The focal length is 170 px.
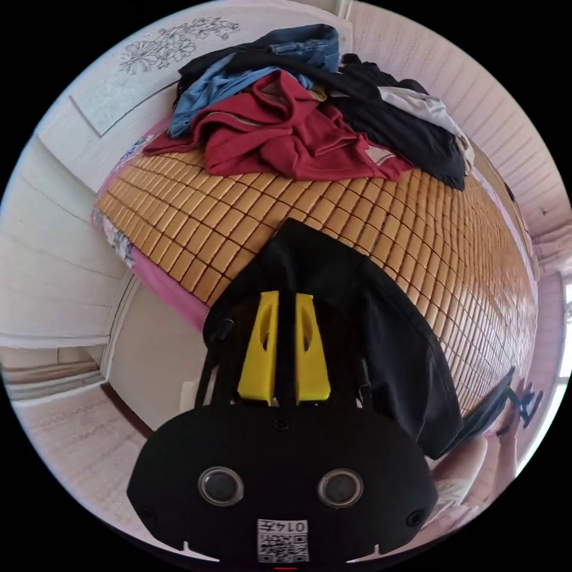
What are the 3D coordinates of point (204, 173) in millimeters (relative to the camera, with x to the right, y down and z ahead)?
(-130, -183, 204)

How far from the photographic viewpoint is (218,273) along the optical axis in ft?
0.610

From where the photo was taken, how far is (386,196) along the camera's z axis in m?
0.212

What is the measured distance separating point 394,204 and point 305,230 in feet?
0.523

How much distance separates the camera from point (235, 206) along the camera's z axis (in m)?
0.199

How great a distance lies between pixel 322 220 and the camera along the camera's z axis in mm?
200

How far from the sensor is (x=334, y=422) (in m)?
0.045

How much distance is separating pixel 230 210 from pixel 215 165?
3.25 inches

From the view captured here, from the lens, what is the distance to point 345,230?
0.651 ft

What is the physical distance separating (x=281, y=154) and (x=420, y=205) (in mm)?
245

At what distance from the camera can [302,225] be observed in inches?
7.54

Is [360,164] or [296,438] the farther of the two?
[360,164]

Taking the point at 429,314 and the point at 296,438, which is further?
the point at 429,314

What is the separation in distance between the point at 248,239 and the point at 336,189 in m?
0.143

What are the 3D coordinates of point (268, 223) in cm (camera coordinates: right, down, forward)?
(-2.4, -8.4, 19.8)

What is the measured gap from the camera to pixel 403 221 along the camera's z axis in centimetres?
20.7

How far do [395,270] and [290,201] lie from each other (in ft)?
0.544

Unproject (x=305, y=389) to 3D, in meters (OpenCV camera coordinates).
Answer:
(0.007, 0.040, 0.062)

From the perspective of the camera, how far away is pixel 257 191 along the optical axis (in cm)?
20.4

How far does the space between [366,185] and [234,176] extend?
0.657 ft
